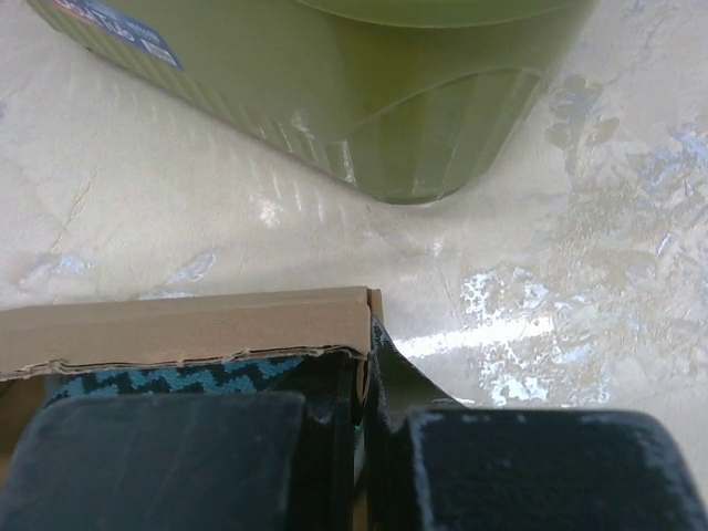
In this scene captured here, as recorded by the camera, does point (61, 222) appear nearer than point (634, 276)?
No

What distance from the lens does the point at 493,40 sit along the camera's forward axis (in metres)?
0.124

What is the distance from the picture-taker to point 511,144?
0.895ft

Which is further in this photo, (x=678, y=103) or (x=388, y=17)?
(x=678, y=103)

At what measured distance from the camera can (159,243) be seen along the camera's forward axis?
263 mm

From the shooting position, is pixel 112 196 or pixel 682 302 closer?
pixel 682 302

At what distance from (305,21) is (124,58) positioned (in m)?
0.187

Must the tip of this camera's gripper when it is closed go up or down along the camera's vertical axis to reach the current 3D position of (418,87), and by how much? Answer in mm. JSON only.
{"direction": "up", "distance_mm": 78}

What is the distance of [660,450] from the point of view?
3.1cm

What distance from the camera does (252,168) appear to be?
27.6 centimetres

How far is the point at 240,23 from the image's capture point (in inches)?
5.79

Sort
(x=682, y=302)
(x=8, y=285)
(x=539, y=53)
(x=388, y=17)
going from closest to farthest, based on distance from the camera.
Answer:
1. (x=388, y=17)
2. (x=539, y=53)
3. (x=682, y=302)
4. (x=8, y=285)

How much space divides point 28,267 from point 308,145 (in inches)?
7.55

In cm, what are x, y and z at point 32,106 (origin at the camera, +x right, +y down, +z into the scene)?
(-22.9, -11.5, 29.8)

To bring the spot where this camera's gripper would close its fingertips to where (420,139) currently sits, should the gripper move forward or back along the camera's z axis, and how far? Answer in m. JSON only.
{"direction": "forward", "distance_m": 0.026}

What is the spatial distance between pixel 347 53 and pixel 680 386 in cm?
23.4

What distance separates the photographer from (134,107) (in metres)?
0.294

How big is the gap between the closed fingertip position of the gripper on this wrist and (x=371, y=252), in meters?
0.111

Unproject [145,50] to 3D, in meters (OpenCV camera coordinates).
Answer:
(-0.111, -0.114, 0.220)

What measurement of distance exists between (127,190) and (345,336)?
226 mm

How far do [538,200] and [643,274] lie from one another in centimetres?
7.2

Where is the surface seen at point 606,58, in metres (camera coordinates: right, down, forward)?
(0.164, -0.144, 0.289)

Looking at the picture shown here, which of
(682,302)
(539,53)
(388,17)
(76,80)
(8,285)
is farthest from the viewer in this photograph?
(76,80)

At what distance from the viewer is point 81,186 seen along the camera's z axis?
0.278 m

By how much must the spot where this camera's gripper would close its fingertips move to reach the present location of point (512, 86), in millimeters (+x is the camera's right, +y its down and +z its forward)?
(55, -84, 6)

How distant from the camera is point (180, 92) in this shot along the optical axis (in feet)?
0.841
